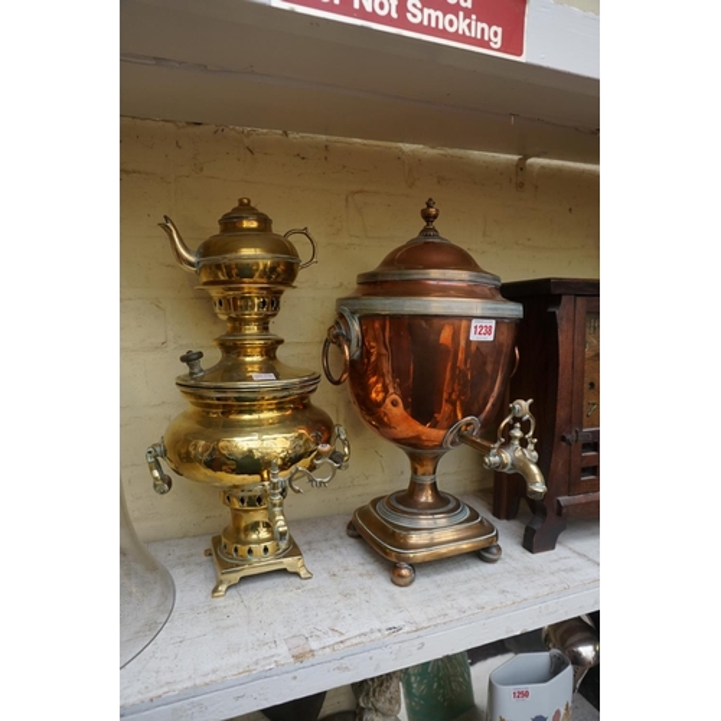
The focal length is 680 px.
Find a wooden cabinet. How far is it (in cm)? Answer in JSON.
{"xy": [557, 403], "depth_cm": 87.3}
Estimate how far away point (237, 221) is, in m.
0.79
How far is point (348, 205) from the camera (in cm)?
99.7
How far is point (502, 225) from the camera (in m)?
1.12
